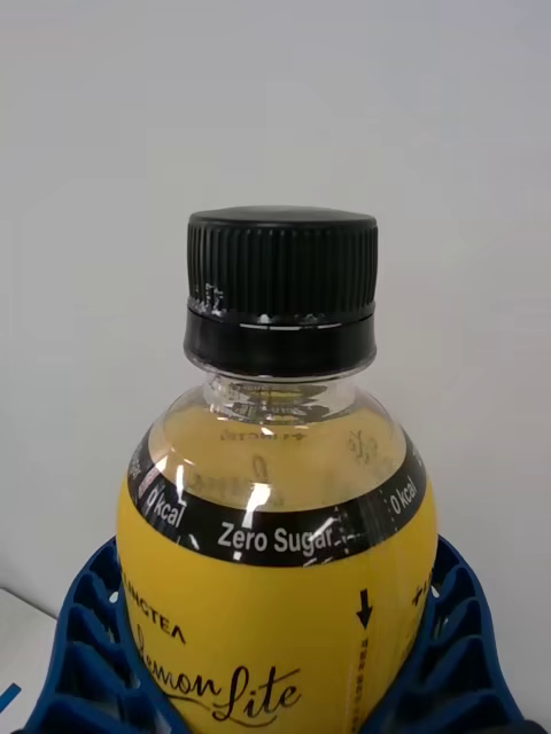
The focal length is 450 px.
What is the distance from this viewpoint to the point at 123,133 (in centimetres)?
29.1

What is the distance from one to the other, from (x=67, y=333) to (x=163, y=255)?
117mm

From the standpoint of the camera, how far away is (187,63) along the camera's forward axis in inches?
10.32

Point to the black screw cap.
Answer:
[281, 266]

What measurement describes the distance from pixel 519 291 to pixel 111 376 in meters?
0.287

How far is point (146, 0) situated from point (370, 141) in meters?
0.160

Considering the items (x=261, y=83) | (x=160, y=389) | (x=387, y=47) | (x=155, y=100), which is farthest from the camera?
(x=160, y=389)

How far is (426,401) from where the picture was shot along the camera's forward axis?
0.265 m

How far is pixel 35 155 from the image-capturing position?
1.057 ft

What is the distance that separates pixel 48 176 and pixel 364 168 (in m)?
0.228

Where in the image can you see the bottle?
(277, 574)

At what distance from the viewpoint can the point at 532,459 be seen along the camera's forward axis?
0.250 m

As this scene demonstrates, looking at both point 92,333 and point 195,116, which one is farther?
point 92,333

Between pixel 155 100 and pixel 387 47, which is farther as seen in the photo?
pixel 155 100

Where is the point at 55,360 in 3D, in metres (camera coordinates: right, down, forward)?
(-0.180, -0.008, 0.376)

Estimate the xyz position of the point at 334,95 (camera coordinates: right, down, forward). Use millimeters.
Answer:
(34, -146, 237)

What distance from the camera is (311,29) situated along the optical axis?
232 millimetres

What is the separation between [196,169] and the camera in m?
0.279

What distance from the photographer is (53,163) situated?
1.043ft
